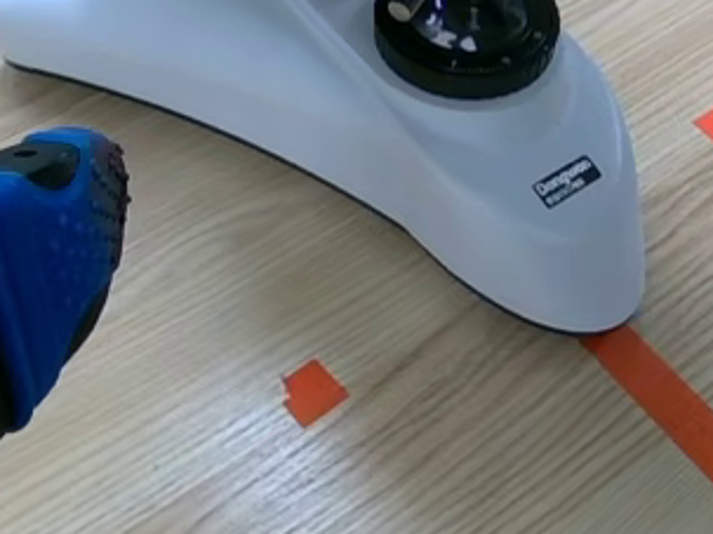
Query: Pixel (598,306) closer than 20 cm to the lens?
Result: no
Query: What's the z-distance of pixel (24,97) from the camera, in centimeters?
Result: 40.0 cm
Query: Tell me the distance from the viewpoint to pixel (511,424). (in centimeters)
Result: 32.0 cm
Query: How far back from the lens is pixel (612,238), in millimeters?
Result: 307 mm
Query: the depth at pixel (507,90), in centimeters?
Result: 30.3 cm
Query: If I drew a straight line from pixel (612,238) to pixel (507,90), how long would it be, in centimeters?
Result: 6.1 cm
